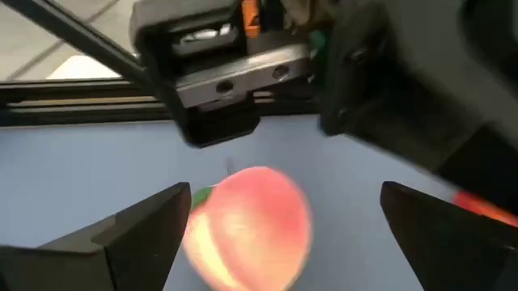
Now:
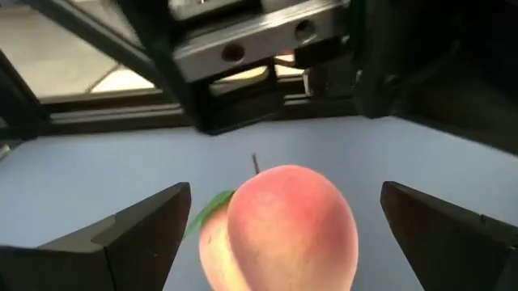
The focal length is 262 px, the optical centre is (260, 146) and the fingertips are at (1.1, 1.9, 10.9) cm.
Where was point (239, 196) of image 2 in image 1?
[219, 194]
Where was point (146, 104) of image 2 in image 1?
[112, 96]
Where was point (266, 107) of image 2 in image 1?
[246, 123]
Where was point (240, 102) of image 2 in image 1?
[225, 119]
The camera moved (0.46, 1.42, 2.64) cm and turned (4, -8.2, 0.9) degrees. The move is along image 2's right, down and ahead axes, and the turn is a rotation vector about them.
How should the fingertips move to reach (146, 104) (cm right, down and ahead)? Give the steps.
Same point in image 1: (112, 96)
Lens distortion: small
With the camera's turn undone = (112, 96) rotated by (-4, 8.2, -0.9) degrees = (159, 119)
Shift in y = 119 - 104 = 15 px
Pixels from centre = 119 - 146 = -27 px
Depth = (focal length * move down - pixels from centre * move ahead) / shift = (262 * 1.42 - (-27) * 2.64) / 15 = (372.04 - (-71.28)) / 15 = 443.32 / 15 = 29.6 cm
Right of the camera = (x - centre x) * depth / focal length = (146 - 260) * 29.6 / 262 = -12.9 cm
Down from the camera = (y - centre y) * depth / focal length = (104 - 146) * 29.6 / 262 = -4.7 cm
Offset = (right, down, depth) - fingertips = (-12.9, -4.7, 29.6) - (1.1, 1.9, 10.9) = (-14.0, -6.6, 18.7) cm
Between the fingers? no
